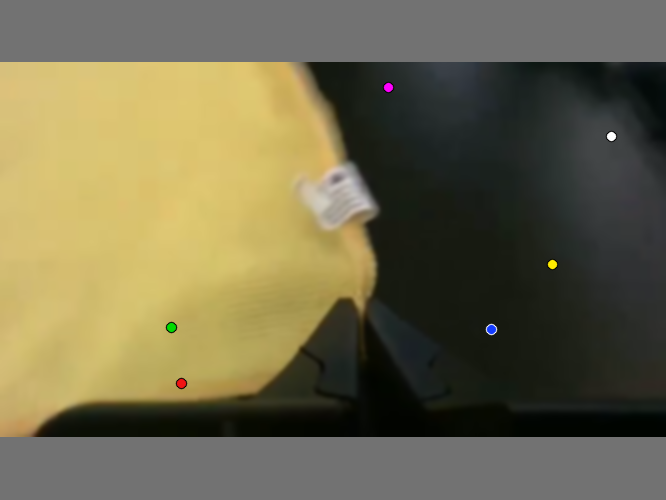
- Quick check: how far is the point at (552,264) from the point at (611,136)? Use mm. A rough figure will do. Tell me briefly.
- roughly 82 millimeters
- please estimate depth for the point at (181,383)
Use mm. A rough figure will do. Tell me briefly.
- Estimated at 117 millimeters.
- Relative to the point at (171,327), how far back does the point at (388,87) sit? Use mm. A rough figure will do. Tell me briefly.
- 66 millimeters behind.
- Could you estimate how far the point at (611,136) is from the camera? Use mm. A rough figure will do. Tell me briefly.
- Somewhere near 189 millimeters.
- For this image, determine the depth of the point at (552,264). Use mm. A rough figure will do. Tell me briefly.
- Estimated at 154 millimeters.
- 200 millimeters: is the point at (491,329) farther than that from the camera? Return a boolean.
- False
